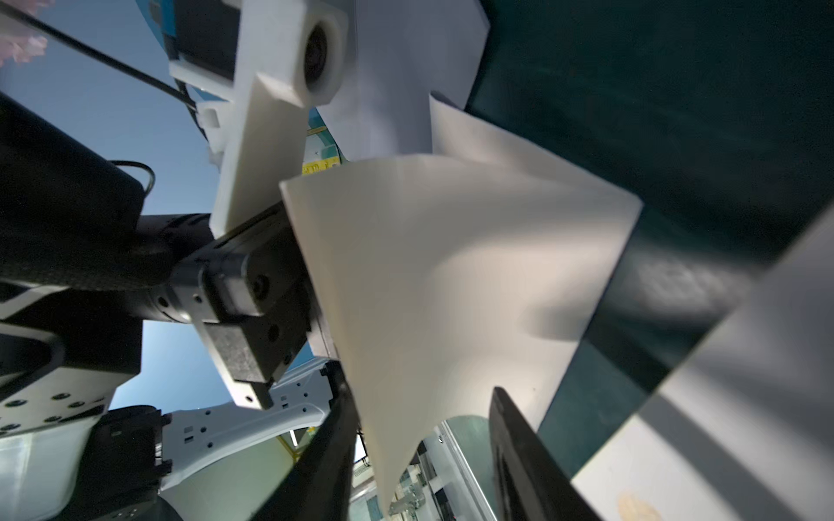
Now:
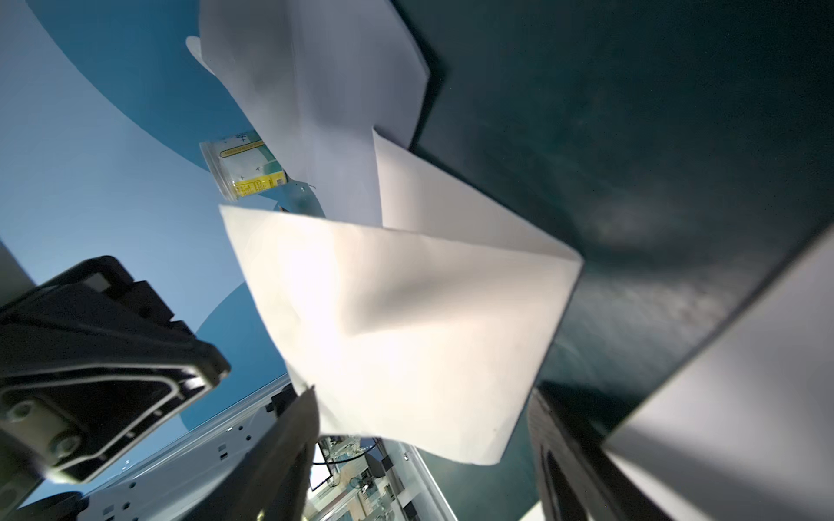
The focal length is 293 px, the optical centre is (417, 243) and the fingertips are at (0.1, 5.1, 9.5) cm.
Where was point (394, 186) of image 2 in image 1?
[448, 149]
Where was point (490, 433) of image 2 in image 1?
[529, 392]
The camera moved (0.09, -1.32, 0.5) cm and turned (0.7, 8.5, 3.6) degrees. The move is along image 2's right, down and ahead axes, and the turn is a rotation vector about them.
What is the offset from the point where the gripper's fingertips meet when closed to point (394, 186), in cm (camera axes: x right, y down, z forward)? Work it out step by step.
Same point in image 1: (448, 149)
Lens distortion: small, but non-square pixels can throw off triangulation
Depth ≈ 12.5 cm
Right of the camera = (x - centre x) × depth / focal length = (394 - 417) × 12.5 / 293 = -1.0 cm
Down from the camera = (y - centre y) × depth / focal length = (186 - 243) × 12.5 / 293 = -2.4 cm
From the fingertips = (right, down, depth) - fingertips = (-1.0, -2.4, 12.5) - (0.1, 5.1, 9.5) = (-1.1, -7.5, 3.0) cm
Between the fingers? no
